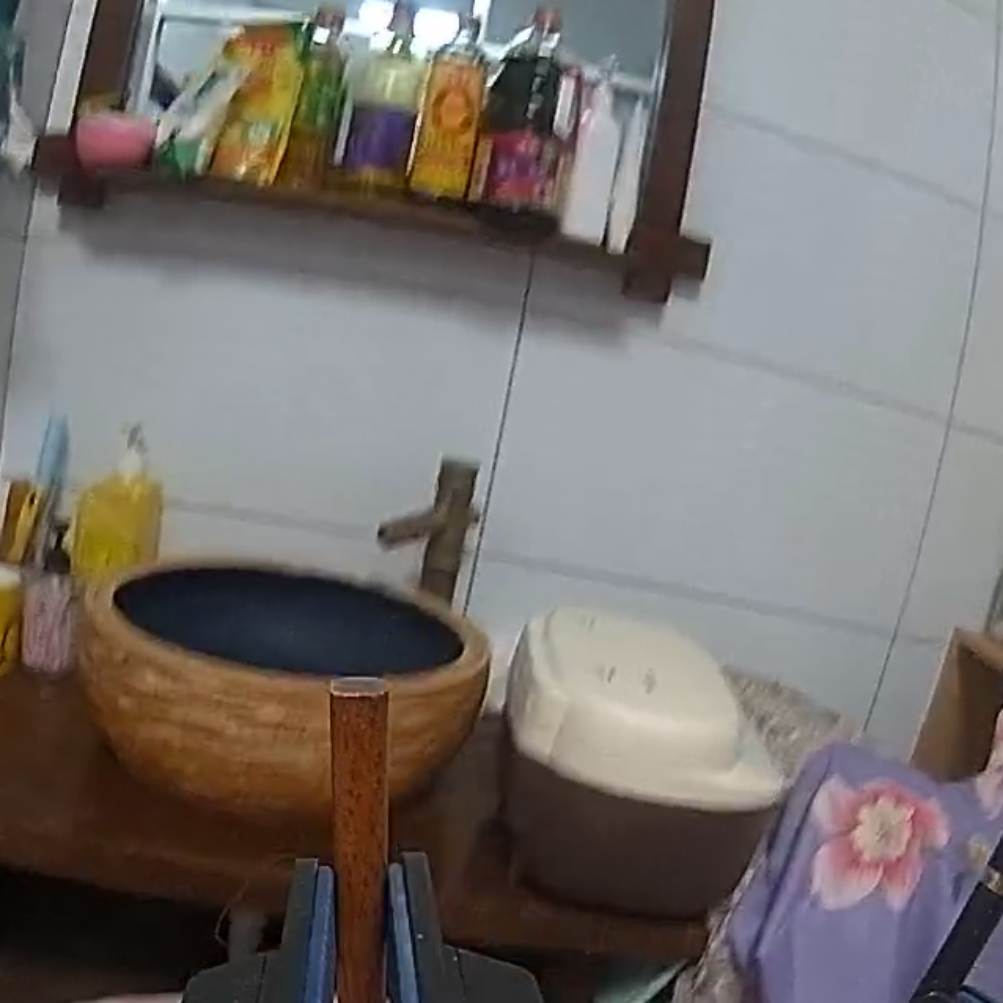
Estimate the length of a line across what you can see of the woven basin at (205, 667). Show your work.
Actual size ≈ 34.0 cm
Opposite edges: (81, 661), (472, 726)
Apparent size = sqrt((472 - 81)^2 + (726 - 661)^2) = 396 px
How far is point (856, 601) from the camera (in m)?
1.156
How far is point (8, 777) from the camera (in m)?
0.809
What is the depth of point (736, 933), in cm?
75.9
